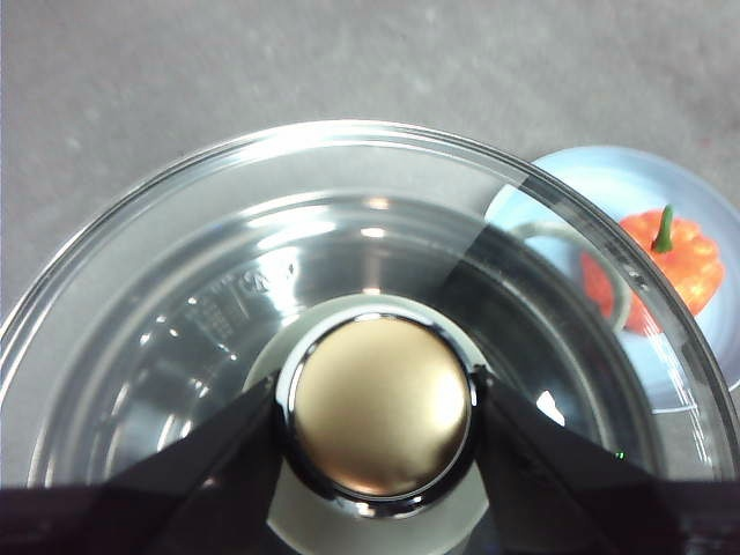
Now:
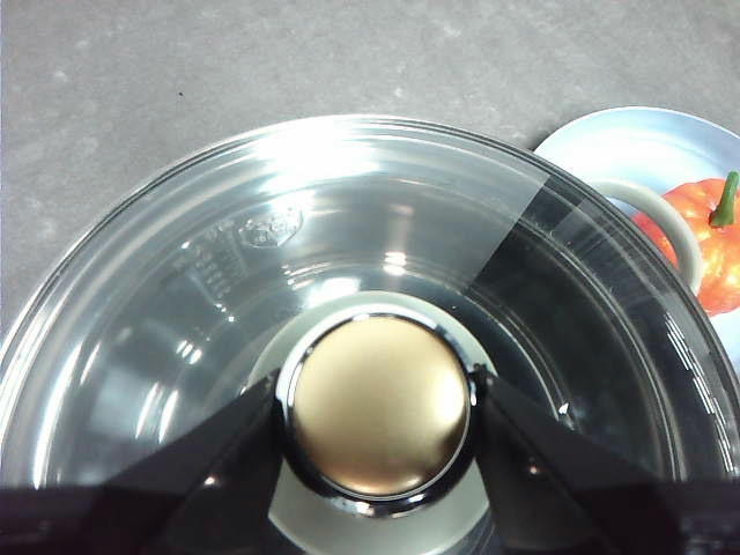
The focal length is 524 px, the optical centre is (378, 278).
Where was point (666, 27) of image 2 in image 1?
[616, 71]
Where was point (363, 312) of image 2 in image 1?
moved
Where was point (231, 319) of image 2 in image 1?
[234, 357]
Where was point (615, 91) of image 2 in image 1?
[571, 133]
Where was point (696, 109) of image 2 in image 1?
[645, 145]
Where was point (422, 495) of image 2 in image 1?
moved
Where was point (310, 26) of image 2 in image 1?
[295, 88]
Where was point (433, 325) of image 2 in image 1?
moved
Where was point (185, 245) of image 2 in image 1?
[194, 299]
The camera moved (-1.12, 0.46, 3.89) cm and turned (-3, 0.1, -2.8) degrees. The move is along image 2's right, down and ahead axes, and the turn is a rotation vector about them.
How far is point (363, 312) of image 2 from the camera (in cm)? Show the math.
Match in image 1: it moved, so can't triangulate
Depth ≈ 11.8 cm
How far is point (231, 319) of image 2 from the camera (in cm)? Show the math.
Match in image 1: (234, 357)
Lens distortion: small
Corrected for the turn = (234, 357) rotated by (3, -0.1, 2.8) degrees = (231, 322)
Parallax in y = 322 - 319 = 3 px, too small to triangulate
Depth ≈ 23.3 cm
